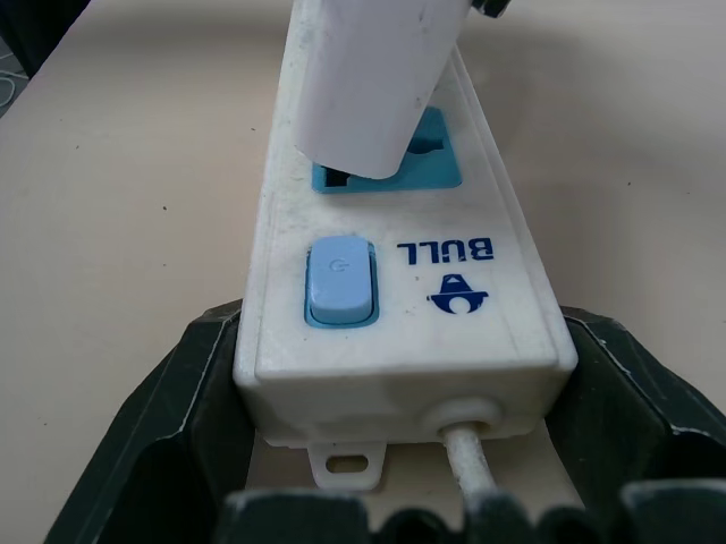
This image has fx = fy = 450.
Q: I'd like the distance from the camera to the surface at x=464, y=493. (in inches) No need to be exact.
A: 3
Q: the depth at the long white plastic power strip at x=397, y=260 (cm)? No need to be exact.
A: 8
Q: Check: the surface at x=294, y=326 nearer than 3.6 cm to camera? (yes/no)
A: no
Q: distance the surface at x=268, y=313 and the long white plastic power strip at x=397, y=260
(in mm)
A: 25
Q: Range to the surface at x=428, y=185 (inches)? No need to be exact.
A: 4
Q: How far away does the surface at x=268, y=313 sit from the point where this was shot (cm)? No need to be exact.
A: 8
